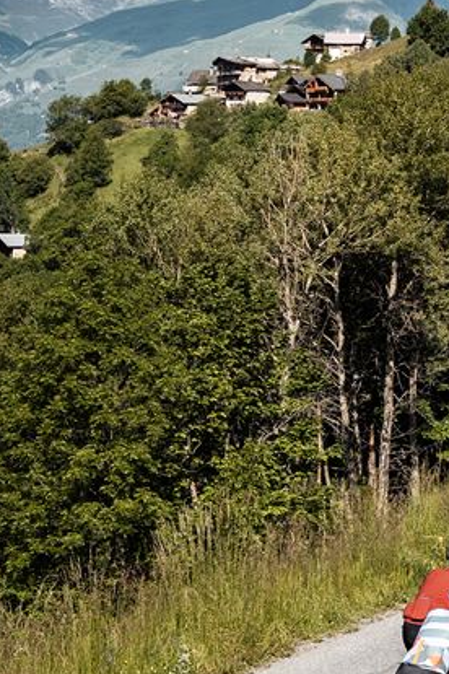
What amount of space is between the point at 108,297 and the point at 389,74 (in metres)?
18.9

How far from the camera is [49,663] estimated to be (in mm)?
8847

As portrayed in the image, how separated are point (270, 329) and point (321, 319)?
19.6 feet

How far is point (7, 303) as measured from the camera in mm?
59640

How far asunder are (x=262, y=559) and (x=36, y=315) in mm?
23909

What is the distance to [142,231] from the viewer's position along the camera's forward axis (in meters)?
41.2

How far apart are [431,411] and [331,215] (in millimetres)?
10231

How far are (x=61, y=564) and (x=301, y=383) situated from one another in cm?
796

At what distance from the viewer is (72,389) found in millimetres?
30943

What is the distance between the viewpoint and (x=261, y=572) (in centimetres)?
1043

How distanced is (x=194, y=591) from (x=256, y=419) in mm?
22083

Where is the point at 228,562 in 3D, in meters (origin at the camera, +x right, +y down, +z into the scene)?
(0.04, 2.10, 10.61)

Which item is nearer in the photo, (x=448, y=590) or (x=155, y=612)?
(x=448, y=590)

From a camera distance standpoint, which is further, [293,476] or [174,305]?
[174,305]

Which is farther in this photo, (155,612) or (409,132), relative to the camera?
(409,132)

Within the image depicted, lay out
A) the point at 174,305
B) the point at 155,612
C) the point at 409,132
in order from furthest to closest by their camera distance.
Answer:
1. the point at 409,132
2. the point at 174,305
3. the point at 155,612

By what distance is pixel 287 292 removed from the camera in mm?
36445

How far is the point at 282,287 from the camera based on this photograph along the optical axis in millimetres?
36449

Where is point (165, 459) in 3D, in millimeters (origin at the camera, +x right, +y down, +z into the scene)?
(-1605, 3350, 31149)

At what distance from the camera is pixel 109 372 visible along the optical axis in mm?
31668

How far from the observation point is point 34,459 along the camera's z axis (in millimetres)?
30664

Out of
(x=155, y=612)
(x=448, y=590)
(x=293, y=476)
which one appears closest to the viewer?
(x=448, y=590)

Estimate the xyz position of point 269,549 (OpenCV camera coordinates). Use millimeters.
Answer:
(435, 2031, 10876)
